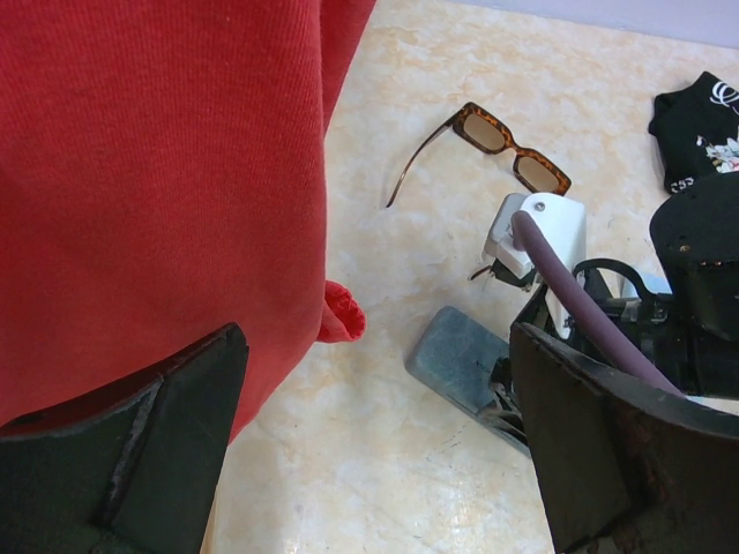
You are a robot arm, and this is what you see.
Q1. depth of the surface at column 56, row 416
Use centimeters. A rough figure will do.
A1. 8 centimeters.

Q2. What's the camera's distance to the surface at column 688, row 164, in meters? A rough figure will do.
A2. 0.56 meters.

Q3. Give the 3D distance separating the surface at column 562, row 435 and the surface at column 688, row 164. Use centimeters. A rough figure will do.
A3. 60 centimeters.

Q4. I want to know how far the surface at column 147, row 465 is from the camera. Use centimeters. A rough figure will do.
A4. 9 centimeters.

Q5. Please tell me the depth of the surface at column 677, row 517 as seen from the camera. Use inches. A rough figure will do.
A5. 3 inches.

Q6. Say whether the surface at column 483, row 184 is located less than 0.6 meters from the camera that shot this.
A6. Yes.

